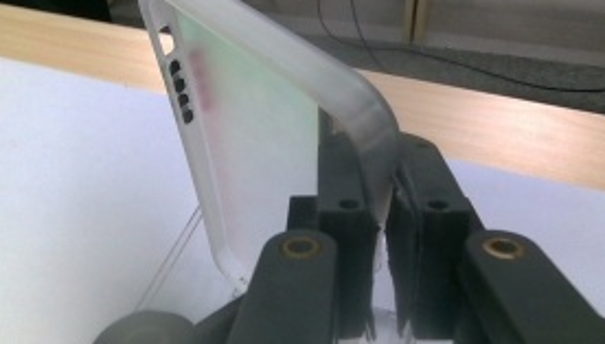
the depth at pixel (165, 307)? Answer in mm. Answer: 256 mm
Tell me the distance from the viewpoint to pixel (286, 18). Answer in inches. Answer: 67.0 in
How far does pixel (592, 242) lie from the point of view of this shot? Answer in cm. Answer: 26.0 cm
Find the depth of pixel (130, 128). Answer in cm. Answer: 34.8 cm
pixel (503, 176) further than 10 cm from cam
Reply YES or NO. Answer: YES
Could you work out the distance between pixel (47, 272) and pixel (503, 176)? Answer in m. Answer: 0.276 m
